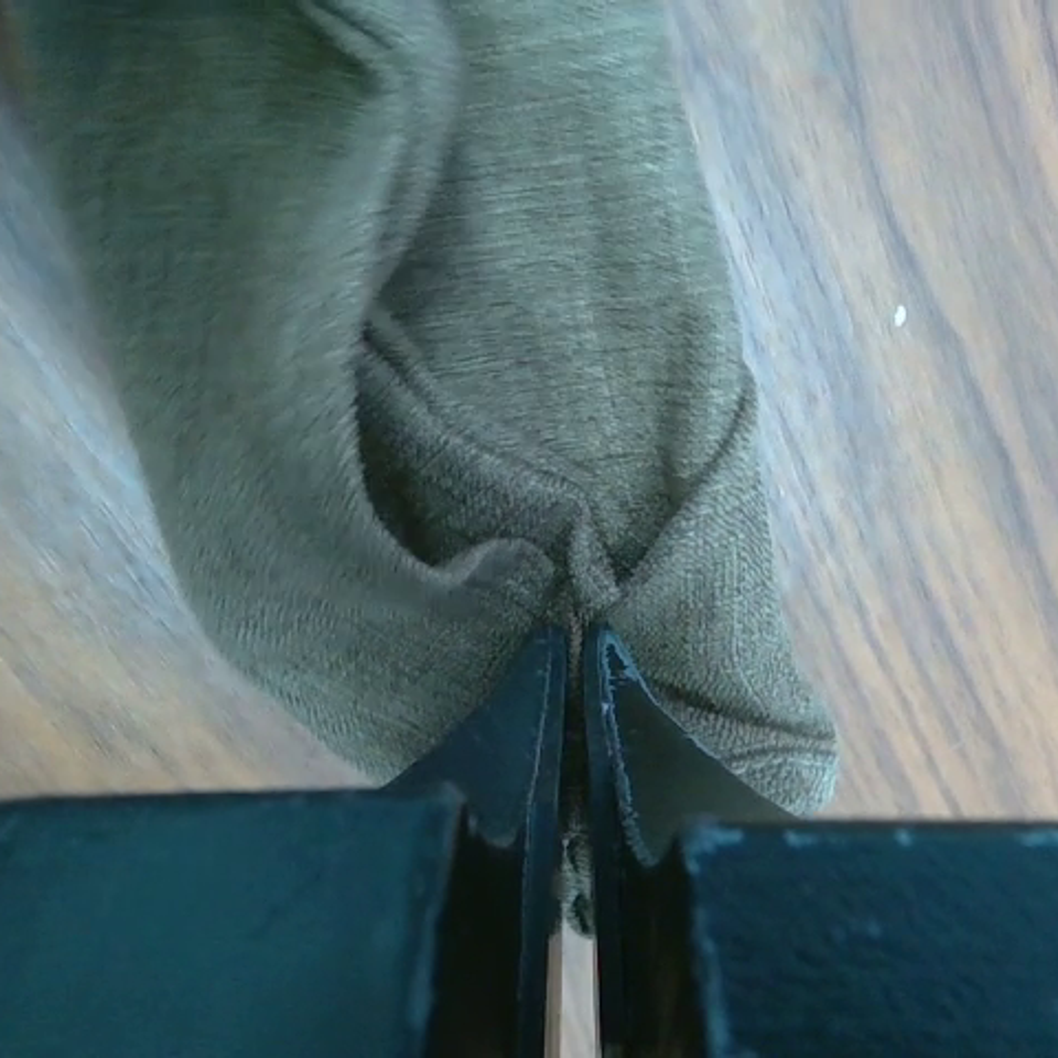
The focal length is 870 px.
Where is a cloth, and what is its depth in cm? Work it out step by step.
Pixel: (397, 241)
Endpoints: (143, 468), (738, 330)
Span in pixels = √((738 − 143)² + (468 − 330)²) = 611 px
Actual span ≈ 9.2 cm
Depth = focal length × actual span / span in pixels = 870 × 9.2 / 611 = 13.1 cm
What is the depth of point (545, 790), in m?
0.083
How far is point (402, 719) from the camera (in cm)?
14.2
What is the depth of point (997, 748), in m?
0.179
